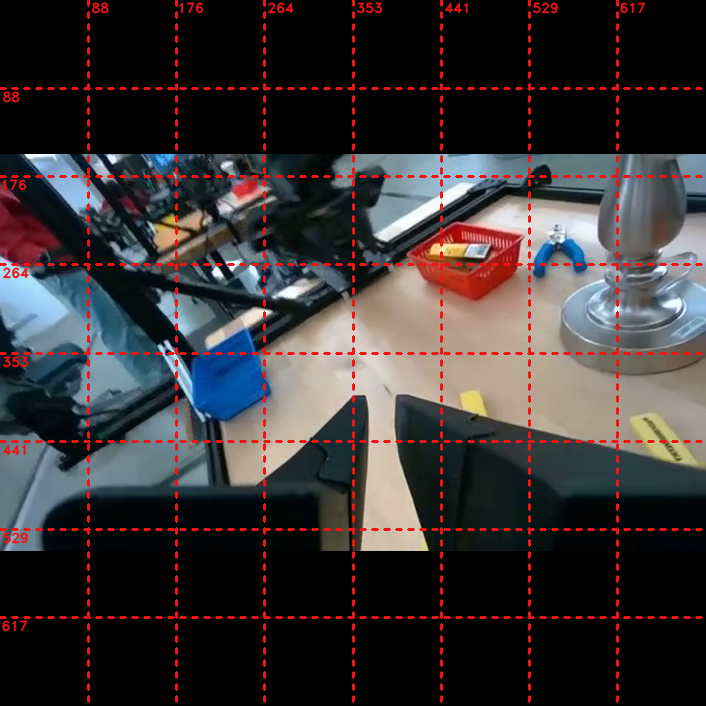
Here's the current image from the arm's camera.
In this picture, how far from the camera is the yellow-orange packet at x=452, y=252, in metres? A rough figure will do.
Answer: 0.57 m
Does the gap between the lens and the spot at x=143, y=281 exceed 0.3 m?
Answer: Yes
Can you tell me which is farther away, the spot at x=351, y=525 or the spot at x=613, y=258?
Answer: The spot at x=613, y=258
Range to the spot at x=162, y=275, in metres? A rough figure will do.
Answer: 0.57 m
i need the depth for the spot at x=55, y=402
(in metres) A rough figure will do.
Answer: 0.59 m
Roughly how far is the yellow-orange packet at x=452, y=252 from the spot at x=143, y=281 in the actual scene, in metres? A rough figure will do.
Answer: 0.49 m
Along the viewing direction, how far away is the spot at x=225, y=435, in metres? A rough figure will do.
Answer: 0.53 m
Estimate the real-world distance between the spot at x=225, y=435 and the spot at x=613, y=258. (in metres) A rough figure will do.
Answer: 0.53 m
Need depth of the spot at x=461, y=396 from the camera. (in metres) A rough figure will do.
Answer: 0.40 m
